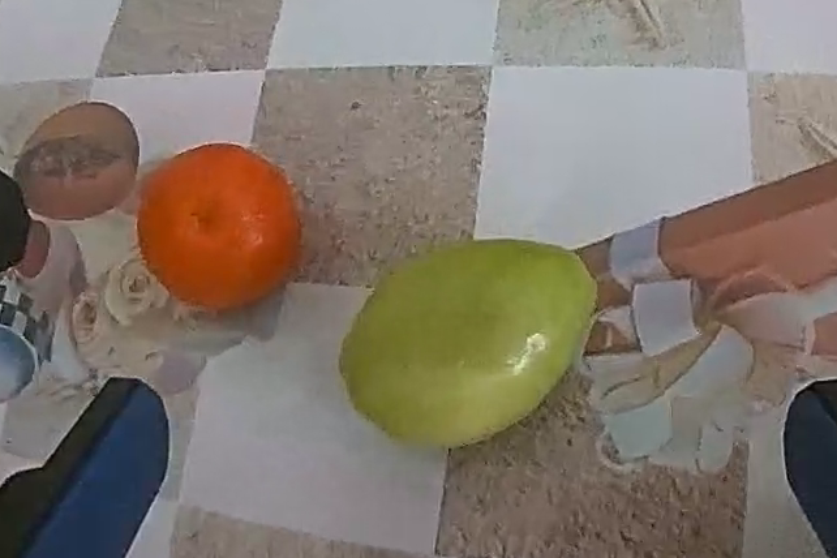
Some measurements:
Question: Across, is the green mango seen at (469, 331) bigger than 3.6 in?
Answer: No.

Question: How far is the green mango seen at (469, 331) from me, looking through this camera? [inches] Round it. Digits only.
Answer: 6

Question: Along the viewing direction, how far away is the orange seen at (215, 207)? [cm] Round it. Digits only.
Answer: 18

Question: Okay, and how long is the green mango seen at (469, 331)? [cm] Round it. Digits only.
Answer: 5

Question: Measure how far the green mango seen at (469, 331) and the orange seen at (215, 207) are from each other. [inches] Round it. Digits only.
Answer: 3

